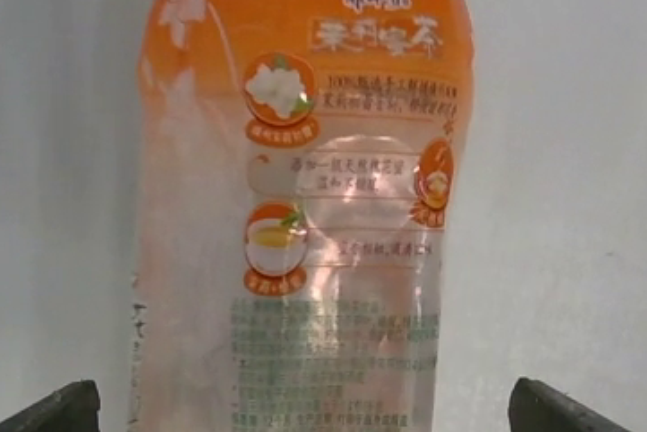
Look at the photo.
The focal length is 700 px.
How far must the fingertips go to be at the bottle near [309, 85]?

6.5 cm

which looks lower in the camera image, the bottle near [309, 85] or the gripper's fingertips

the gripper's fingertips

